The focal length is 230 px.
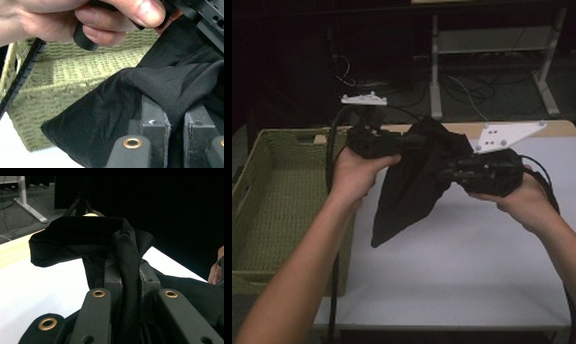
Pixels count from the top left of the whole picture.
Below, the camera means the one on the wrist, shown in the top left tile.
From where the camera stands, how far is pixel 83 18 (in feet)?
0.603

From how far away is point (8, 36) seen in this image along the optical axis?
21.2 cm

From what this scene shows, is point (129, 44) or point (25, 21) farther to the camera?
point (129, 44)

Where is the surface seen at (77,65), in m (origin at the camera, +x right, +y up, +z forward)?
(-0.078, 0.042, 0.544)

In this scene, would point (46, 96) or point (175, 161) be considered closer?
point (175, 161)

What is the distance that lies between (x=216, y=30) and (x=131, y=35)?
457 mm

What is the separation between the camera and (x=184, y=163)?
0.246ft

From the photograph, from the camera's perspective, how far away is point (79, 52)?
568 millimetres

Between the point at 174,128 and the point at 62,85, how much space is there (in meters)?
0.249

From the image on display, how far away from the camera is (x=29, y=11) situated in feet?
0.629

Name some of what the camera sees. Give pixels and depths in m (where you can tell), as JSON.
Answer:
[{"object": "cloth", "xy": [175, 94], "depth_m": 0.081}, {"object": "basket", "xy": [77, 79]}]

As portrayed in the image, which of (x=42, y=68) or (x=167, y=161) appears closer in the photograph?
(x=167, y=161)

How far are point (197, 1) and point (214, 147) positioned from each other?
0.092 metres

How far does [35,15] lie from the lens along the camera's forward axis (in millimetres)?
193

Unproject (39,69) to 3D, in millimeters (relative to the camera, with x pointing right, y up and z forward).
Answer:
(-159, 31, 537)

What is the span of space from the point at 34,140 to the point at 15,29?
0.208m

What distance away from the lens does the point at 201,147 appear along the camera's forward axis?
69 mm

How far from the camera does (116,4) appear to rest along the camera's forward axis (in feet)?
0.492
